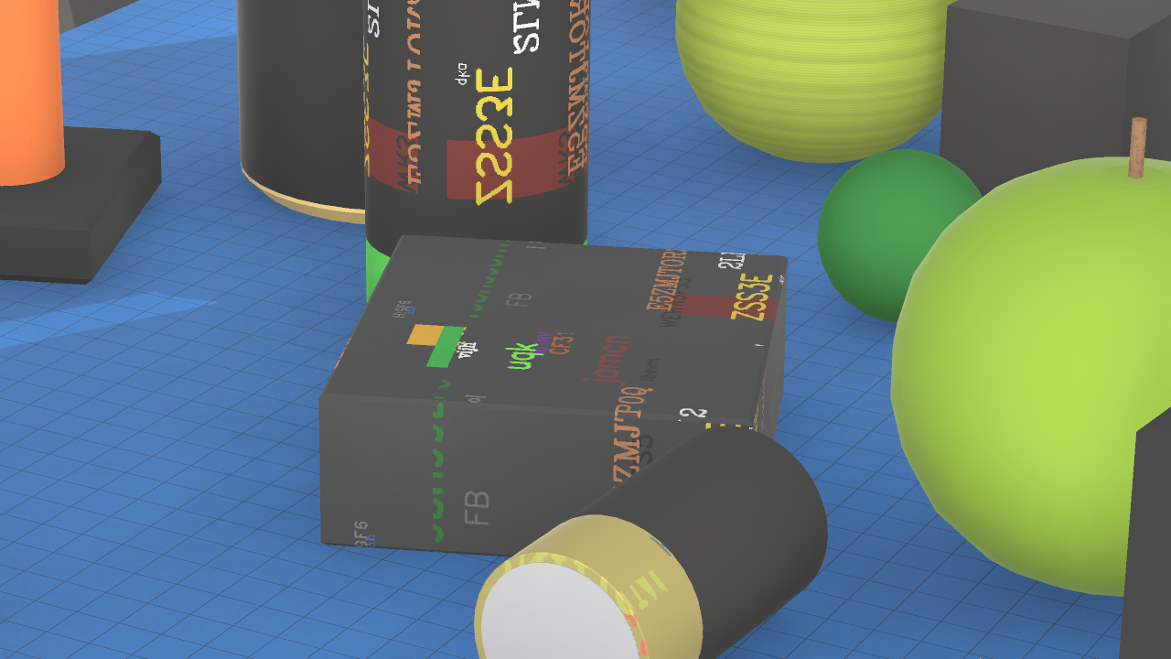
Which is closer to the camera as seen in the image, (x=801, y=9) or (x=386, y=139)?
(x=386, y=139)

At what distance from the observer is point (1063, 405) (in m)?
0.588

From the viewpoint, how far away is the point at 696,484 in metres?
0.589

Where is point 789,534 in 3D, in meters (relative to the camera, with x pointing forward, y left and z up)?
(0.597, -0.034, -0.034)

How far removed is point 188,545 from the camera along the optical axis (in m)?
0.641

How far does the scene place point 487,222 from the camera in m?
0.725

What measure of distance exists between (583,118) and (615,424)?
12.4 centimetres

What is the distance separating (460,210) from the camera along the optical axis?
72.4 cm

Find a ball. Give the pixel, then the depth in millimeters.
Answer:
(888,224), 726 millimeters

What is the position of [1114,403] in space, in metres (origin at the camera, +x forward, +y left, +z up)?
(0.585, -0.087, -0.012)

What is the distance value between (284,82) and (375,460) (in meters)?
0.177

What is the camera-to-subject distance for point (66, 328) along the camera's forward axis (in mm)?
738

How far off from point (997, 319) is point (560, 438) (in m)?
0.083

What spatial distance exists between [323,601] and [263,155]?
204mm

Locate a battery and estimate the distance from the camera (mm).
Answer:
(664, 559), 570 mm

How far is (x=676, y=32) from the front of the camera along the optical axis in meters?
0.836

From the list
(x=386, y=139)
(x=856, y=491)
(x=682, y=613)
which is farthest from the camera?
(x=386, y=139)

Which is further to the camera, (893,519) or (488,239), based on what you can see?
(488,239)

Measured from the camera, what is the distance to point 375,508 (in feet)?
2.090
